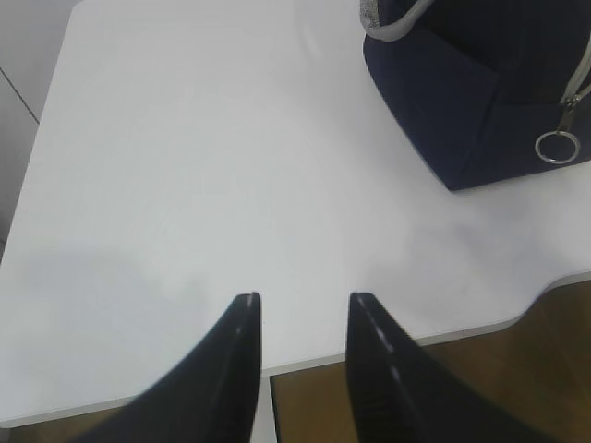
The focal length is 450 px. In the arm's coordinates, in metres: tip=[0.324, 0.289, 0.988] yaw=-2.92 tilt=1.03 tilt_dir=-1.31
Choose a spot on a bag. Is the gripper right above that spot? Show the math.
Bag: pixel (483, 80)
Going straight down, the gripper lands: below the picture
Gap right in the picture ≈ 0.119 m
Gap up in the picture ≈ 0.219 m
Picture right, in the arm's axes = (cos(yaw), sin(yaw)) = (cos(-2.92), sin(-2.92)) = (-0.976, -0.220)
Picture up, in the arm's axes = (-sin(yaw), cos(yaw)) = (0.220, -0.976)
Move = gap right × picture right + gap up × picture up = 0.119 × (-0.976, -0.220) + 0.219 × (0.220, -0.976) = (-0.068, -0.240) m
New position = tip + move = (0.324, 0.289) + (-0.068, -0.240) = (0.256, 0.049) m
Distance to move = √((-0.068)² + (-0.240)²) = 0.249 m
Lined up (within 0.02 m)? 0.249 ≥ 0.02, so no
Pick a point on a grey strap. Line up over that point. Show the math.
Grey strap: pixel (391, 32)
Going straight down, the gripper lands: below the picture
Gap right in the picture ≈ 0.068 m
Gap up in the picture ≈ 0.311 m
Picture right, in the arm's axes = (cos(yaw), sin(yaw)) = (cos(-2.92), sin(-2.92)) = (-0.976, -0.220)
Picture up, in the arm's axes = (-sin(yaw), cos(yaw)) = (0.220, -0.976)
Move = gap right × picture right + gap up × picture up = 0.068 × (-0.976, -0.220) + 0.311 × (0.220, -0.976) = (0.002, -0.318) m
New position = tip + move = (0.324, 0.289) + (0.002, -0.318) = (0.326, -0.029) m
Distance to move = √(0.002² + (-0.318)²) = 0.318 m
Lined up to begin with (within 0.02 m)? 0.318 ≥ 0.02, so no
